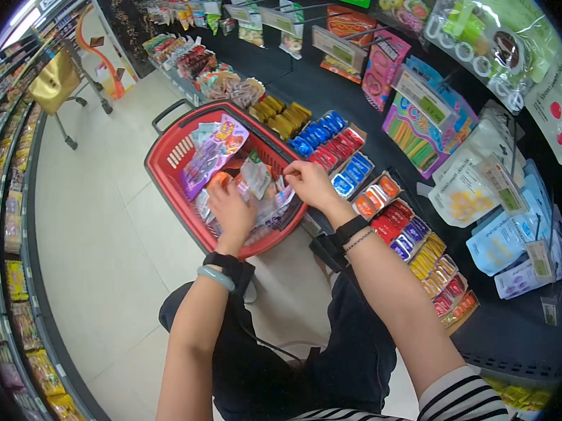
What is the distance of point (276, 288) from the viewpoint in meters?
0.75

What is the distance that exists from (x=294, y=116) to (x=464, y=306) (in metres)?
0.81

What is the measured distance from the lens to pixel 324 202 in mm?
348

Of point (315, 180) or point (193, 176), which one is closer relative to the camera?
point (315, 180)

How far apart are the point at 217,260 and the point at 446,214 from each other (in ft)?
1.49

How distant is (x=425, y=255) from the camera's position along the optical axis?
496 millimetres

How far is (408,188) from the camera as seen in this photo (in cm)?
67.8

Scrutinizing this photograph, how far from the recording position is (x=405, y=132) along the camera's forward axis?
1.356ft

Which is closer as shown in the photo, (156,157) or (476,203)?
(476,203)

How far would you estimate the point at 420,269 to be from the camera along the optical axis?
1.603 feet

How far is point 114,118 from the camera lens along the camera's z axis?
103.5 cm

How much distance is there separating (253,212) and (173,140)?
395 mm

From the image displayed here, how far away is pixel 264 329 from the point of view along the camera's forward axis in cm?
67.2

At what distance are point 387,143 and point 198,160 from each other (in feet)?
2.10

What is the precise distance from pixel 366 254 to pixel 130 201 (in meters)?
1.08

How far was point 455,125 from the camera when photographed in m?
0.28

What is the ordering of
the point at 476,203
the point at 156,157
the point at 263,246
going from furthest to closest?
1. the point at 156,157
2. the point at 263,246
3. the point at 476,203

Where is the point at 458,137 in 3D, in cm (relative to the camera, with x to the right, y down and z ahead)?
(34.3, -14.1, 29.4)

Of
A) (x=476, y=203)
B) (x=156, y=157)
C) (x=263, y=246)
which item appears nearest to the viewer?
(x=476, y=203)

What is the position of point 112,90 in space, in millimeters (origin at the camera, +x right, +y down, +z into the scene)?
(-1227, -879, 1023)

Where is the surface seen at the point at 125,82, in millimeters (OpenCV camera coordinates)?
(-1096, -904, 1026)

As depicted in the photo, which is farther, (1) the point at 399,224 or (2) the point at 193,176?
(2) the point at 193,176

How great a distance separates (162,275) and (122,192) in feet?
1.77
